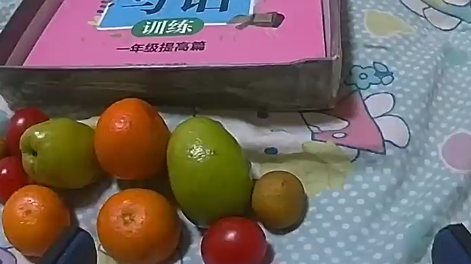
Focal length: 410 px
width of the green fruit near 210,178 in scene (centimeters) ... 3.7
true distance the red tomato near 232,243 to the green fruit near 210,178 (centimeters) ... 3.2
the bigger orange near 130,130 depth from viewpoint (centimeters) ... 19.1
